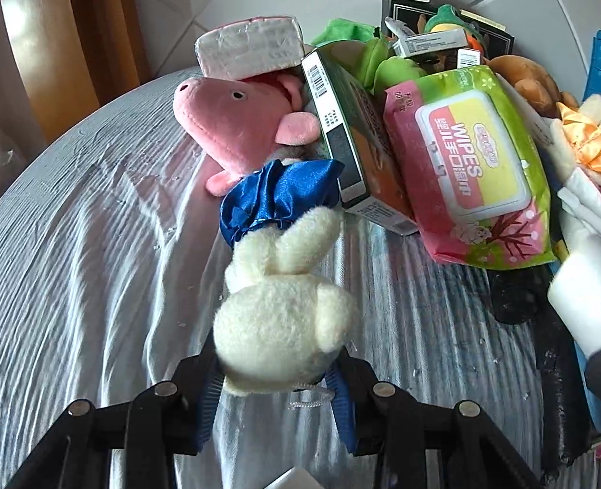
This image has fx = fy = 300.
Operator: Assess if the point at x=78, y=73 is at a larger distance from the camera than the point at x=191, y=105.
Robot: Yes
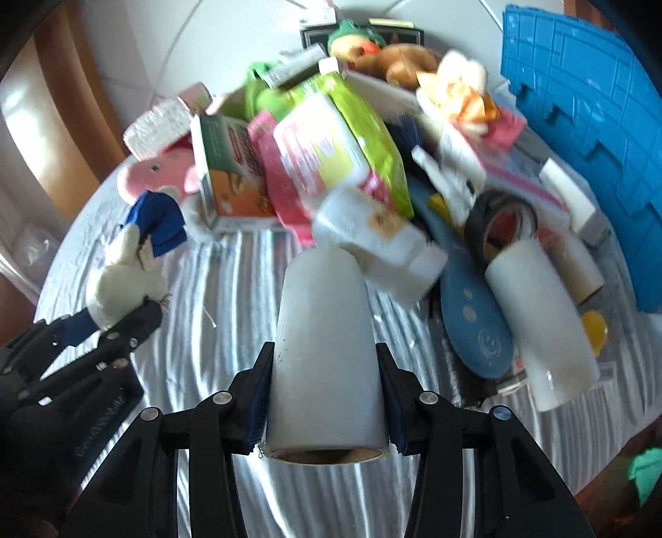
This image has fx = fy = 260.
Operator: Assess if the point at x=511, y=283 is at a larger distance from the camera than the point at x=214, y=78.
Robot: No
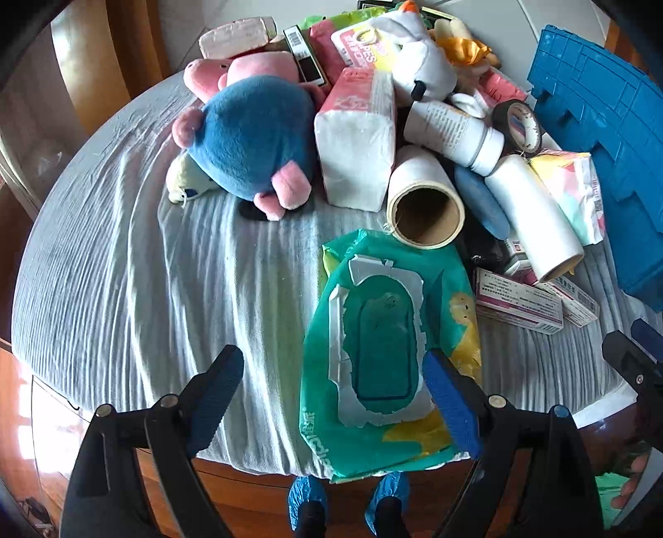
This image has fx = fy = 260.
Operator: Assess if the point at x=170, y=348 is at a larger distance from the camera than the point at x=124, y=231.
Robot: No
